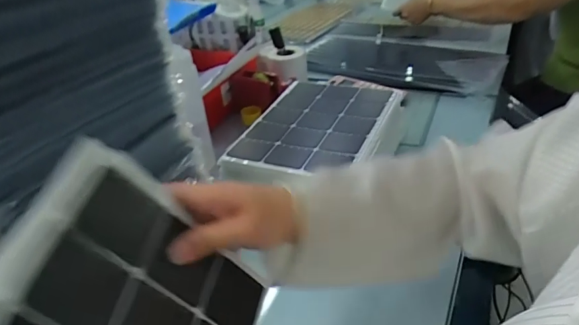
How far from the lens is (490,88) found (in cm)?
83.7

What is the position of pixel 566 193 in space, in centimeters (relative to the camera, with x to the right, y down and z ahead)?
(19.5, 2.1, 30.3)

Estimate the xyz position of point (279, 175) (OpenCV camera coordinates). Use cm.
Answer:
(-1.3, 1.7, 55.6)

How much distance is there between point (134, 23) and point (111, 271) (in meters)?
0.317

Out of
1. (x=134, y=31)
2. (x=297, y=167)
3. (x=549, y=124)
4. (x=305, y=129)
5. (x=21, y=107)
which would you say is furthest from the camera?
(x=305, y=129)

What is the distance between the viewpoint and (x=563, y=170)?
0.300 m

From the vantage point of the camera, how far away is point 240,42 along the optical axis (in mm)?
1080

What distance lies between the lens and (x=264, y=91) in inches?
34.99

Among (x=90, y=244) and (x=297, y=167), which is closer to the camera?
(x=90, y=244)

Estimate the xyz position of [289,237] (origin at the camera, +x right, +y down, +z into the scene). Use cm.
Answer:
(0.0, 5.9, 33.8)

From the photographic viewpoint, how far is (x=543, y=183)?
1.048ft

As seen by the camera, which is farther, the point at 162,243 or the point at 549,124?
the point at 549,124

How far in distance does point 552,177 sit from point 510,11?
0.967 m

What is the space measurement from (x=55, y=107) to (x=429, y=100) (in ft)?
2.086

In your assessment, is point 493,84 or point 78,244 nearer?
point 78,244

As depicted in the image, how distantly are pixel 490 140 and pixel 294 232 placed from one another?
203mm

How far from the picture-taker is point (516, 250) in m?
0.424

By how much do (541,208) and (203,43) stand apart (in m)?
0.950

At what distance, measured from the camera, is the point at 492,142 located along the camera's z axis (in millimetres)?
390

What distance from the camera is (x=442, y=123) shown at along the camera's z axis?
78.9 centimetres

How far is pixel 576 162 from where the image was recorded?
0.954 feet

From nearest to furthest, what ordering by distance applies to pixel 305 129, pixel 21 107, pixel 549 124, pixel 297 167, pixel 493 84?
pixel 549 124 < pixel 21 107 < pixel 297 167 < pixel 305 129 < pixel 493 84

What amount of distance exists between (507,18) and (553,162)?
3.101ft
